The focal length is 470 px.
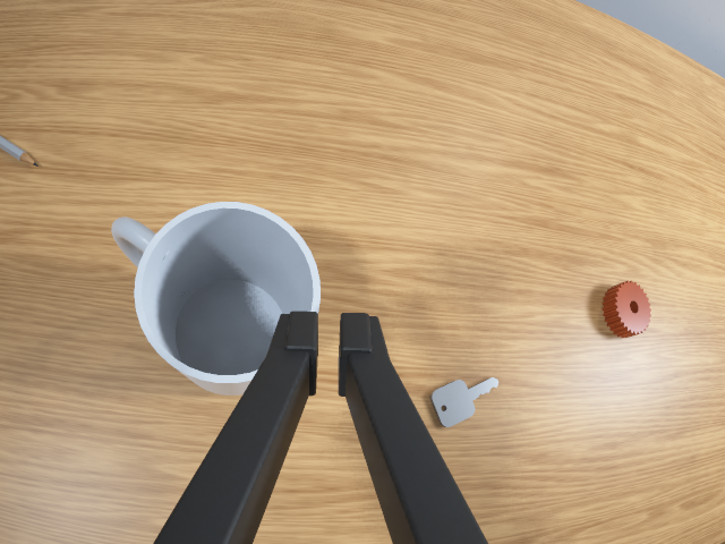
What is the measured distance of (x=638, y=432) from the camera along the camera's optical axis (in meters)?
0.330

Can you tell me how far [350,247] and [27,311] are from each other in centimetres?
21.8

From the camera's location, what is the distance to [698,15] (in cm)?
54.6

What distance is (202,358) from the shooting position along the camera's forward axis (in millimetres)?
264

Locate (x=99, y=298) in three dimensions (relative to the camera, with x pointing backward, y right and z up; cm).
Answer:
(-26.1, -16.3, -1.7)

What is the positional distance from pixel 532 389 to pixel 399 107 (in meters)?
0.238

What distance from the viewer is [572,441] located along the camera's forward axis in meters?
0.313

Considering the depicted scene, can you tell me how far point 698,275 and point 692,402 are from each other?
0.132 m

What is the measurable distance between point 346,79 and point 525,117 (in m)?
0.166

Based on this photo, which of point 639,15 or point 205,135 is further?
point 639,15

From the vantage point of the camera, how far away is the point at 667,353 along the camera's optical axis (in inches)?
14.27

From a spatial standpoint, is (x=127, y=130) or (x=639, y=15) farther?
(x=639, y=15)

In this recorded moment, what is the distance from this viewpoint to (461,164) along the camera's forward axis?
14.12 inches

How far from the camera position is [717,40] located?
0.584 m

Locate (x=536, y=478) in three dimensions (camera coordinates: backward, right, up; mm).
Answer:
(-297, 124, -146)

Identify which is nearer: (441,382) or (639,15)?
(441,382)

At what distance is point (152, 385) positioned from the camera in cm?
25.5
